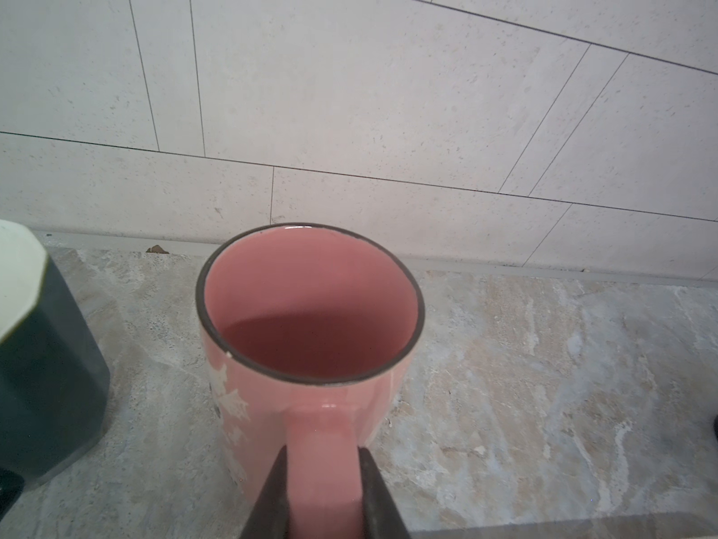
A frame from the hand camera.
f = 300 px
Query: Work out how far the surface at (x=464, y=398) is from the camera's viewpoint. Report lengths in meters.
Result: The surface at (x=464, y=398) sits about 0.246 m away.
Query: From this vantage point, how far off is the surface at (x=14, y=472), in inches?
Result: The depth is 4.0 in.
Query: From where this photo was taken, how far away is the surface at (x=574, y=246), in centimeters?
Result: 43.3 cm or so.
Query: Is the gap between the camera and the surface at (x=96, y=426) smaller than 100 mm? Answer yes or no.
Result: No
